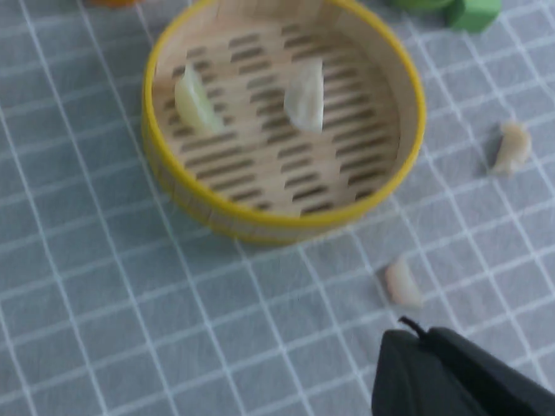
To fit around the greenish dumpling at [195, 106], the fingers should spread 2.7 centimetres.
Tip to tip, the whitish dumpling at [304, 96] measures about 5.1 centimetres.
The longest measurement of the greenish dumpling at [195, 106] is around 5.0 centimetres.
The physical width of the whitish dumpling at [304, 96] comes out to 3.2 centimetres.
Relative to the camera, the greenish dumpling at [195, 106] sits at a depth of 44.2 centimetres.
